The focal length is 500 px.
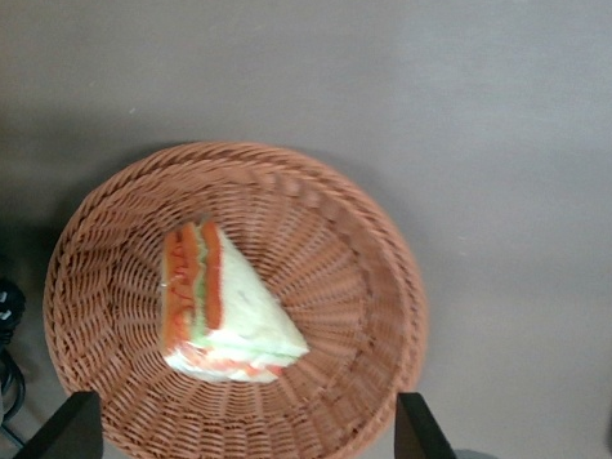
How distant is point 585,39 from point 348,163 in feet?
0.65

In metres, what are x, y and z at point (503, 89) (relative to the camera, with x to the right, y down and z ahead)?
(0.152, -0.108, 0.391)

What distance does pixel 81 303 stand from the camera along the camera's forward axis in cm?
39.4

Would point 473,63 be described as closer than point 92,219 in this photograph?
No

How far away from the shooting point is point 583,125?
40.0cm

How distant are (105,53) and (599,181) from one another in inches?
15.90

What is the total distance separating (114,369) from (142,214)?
0.14 metres

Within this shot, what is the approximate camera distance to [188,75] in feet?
1.25

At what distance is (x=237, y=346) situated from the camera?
0.31 metres

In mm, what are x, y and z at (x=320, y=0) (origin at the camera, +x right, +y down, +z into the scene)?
(10, -168, 371)

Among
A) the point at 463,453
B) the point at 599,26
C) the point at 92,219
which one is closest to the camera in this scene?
the point at 92,219

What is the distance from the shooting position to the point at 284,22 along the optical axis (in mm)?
374

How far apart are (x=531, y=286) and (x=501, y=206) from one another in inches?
3.09

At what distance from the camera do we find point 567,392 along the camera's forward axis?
46.4 centimetres

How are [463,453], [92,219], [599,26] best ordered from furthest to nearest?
[463,453] → [599,26] → [92,219]

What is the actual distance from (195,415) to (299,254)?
180 mm

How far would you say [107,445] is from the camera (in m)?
0.47

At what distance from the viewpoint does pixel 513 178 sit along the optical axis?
0.41m

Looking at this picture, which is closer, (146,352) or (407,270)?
(407,270)

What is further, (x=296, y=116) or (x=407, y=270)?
(x=296, y=116)

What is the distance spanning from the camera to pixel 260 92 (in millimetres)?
387

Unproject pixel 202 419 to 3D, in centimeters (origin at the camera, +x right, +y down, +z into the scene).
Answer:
(-9.3, 17.2, 44.4)

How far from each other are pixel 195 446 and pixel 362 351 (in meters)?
0.17
